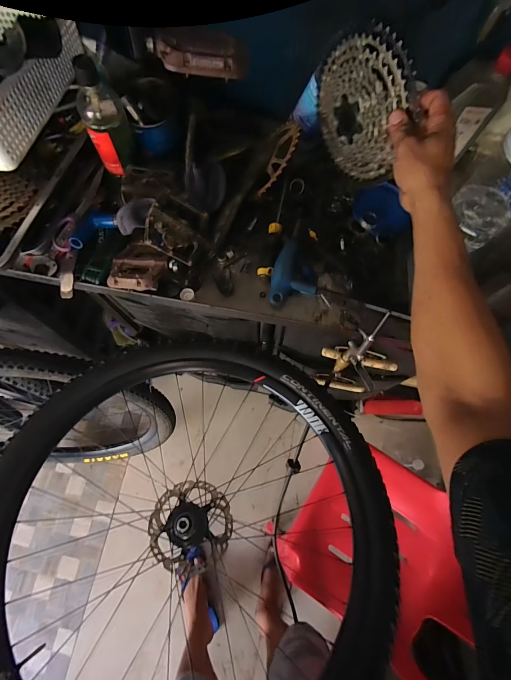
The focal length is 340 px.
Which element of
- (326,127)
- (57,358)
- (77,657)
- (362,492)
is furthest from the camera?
(77,657)

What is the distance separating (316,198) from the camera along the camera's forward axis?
2.010ft

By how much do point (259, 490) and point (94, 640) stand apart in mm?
704

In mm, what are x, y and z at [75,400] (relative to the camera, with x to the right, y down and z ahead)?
(-359, 122, 674)

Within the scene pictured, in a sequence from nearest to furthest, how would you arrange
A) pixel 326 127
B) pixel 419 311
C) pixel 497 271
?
1. pixel 419 311
2. pixel 497 271
3. pixel 326 127

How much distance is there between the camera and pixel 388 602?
1.759 ft

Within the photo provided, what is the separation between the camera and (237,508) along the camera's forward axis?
1.224m

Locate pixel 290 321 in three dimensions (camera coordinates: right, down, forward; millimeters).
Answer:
(56, -30, 536)

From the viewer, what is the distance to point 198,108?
0.600 m

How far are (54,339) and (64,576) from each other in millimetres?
834

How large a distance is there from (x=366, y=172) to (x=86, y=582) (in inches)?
58.12

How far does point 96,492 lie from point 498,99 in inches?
60.21

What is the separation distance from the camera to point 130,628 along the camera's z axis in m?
1.154

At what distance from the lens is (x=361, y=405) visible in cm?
130.7

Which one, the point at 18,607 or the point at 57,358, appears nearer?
the point at 57,358

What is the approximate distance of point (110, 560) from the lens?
1193mm

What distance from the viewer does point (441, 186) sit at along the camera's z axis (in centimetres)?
38.4

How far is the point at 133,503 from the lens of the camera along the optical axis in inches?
49.52

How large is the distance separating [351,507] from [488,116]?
0.696m

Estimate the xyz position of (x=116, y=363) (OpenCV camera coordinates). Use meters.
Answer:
(-0.293, 0.049, 0.711)

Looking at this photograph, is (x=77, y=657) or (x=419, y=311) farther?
(x=77, y=657)

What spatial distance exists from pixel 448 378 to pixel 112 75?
73.5 centimetres

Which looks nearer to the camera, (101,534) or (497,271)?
(497,271)
